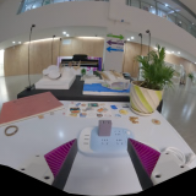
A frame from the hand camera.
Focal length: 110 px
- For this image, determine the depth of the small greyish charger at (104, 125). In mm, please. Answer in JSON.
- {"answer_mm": 308}
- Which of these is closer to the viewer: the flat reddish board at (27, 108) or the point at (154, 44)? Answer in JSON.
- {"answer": "flat reddish board at (27, 108)"}
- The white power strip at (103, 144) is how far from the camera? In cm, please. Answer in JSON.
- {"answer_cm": 28.9}
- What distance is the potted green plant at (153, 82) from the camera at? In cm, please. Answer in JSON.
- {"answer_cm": 45.8}
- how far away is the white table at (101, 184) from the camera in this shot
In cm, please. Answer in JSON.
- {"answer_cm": 19.2}
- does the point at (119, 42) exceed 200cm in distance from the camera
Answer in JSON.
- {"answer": true}
